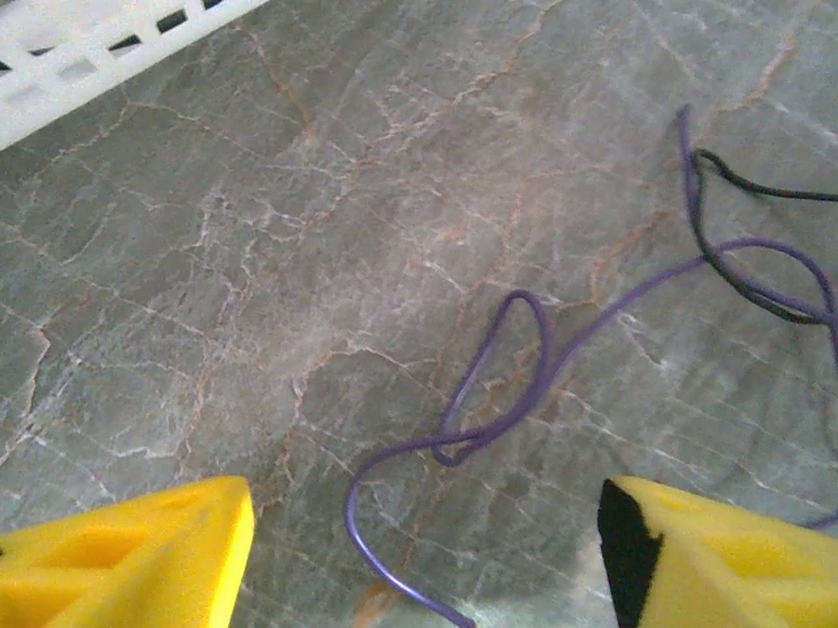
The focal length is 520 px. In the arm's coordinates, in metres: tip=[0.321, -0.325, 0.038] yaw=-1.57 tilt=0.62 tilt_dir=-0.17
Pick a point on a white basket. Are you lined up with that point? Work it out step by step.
White basket: at (68, 51)
Spot straight below the gripper: (408, 485)
Offset right in the picture ≈ -0.077 m
Offset up in the picture ≈ 0.097 m
Picture right, in the arm's axes = (cos(yaw), sin(yaw)) = (cos(-1.57), sin(-1.57)) = (0.001, -1.000)
Picture up, in the arm's axes = (-sin(yaw), cos(yaw)) = (1.000, 0.001)
Move = offset right × picture right + offset up × picture up = -0.077 × (0.001, -1.000) + 0.097 × (1.000, 0.001) = (0.097, 0.077) m
New position = tip + move = (0.321, -0.325) + (0.097, 0.077) = (0.418, -0.248) m
Length of the move = √(0.097² + 0.077²) = 0.124 m
Lined up (within 0.02 m)? 0.124 ≥ 0.02, so no
